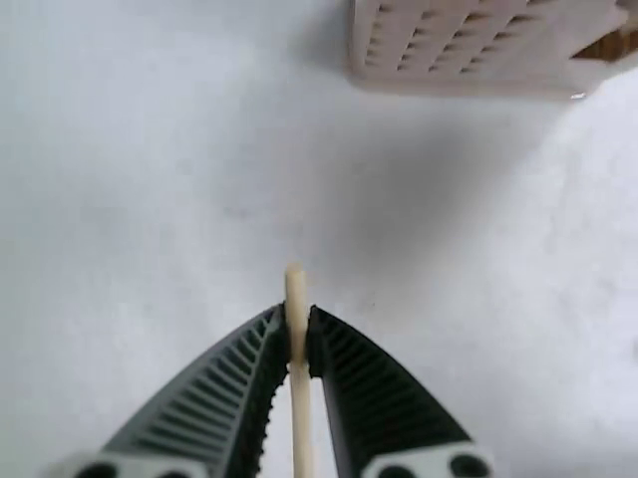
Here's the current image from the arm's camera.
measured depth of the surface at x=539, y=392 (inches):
10.5
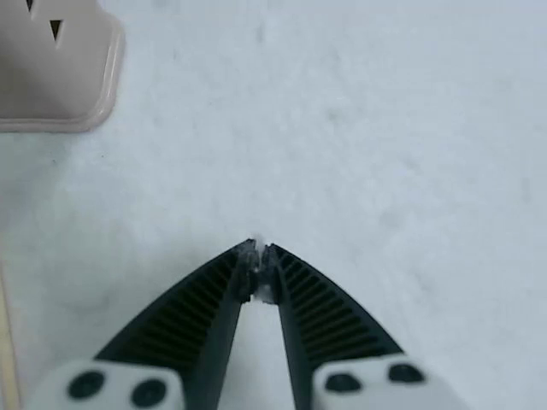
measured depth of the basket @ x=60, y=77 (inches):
6.6
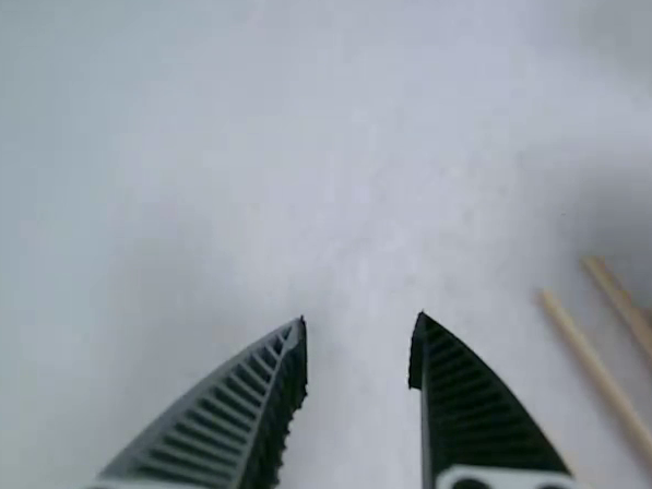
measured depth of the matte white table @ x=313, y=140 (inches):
9.8
